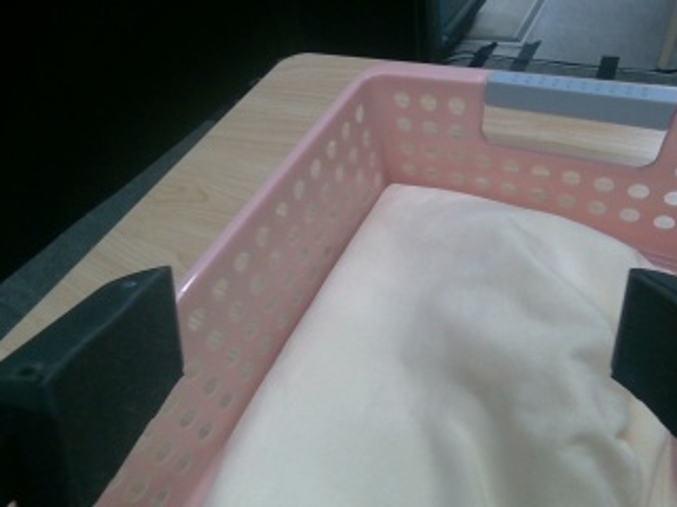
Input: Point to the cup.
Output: Not found.
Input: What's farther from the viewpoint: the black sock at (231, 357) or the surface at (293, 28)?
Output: Not in frame.
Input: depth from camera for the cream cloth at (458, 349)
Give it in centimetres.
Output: 17.4
